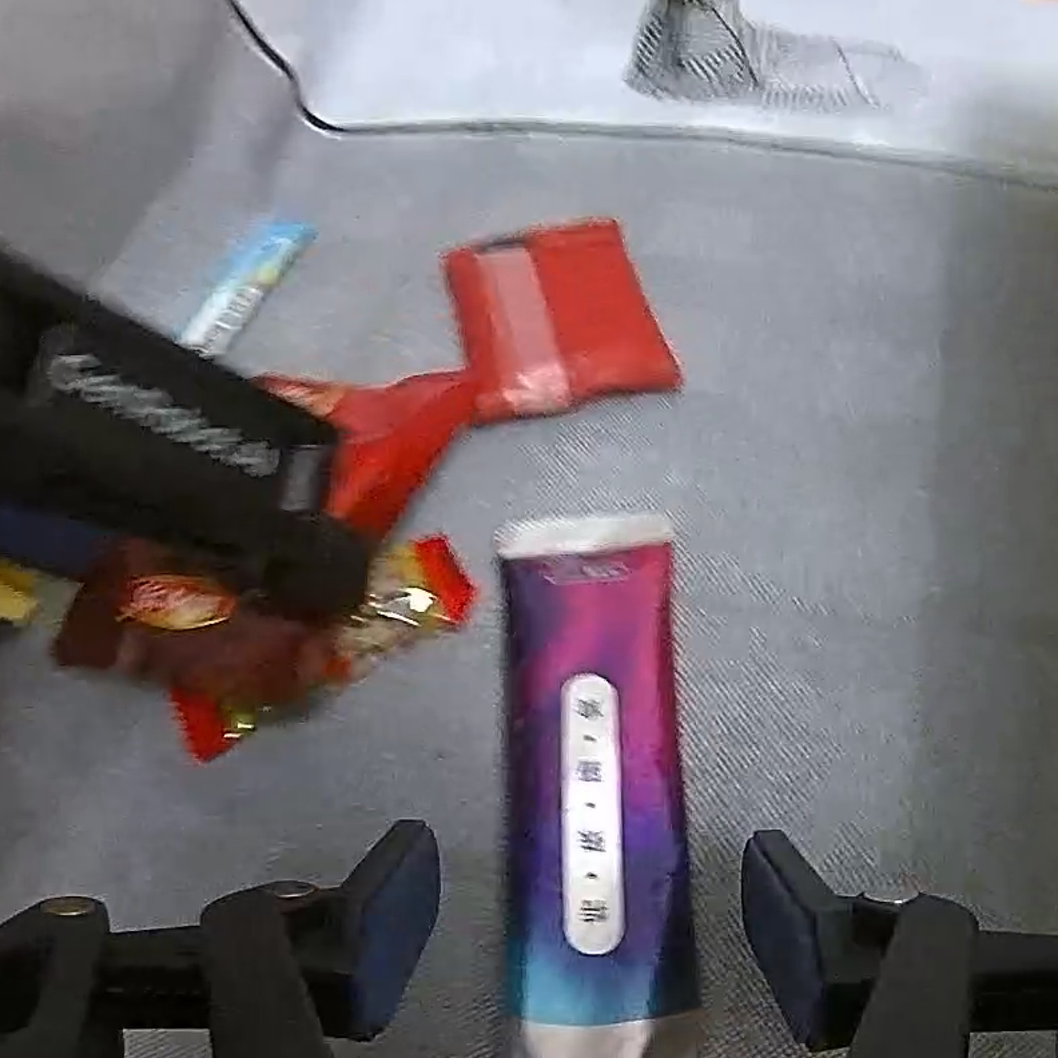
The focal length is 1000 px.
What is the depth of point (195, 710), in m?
0.209
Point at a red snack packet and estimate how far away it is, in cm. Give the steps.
Pixel: (559, 330)
Opposite edges: (460, 337), (645, 300)
Span in the image = √((645 - 460)² + (337 - 300)²) = 189 px
Physical span ≈ 5.3 cm
Distance from the camera = focal length × physical span / span in the image = 1000 × 5.3 / 189 = 28.0 cm
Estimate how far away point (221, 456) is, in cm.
12.2
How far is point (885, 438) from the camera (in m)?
0.248
